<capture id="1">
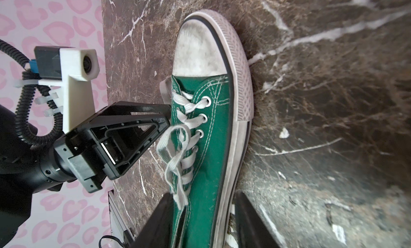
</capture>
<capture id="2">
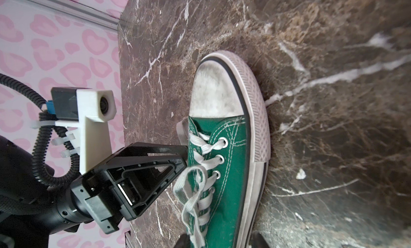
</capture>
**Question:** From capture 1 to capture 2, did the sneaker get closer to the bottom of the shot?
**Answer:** Yes.

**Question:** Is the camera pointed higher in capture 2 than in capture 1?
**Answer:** Yes.

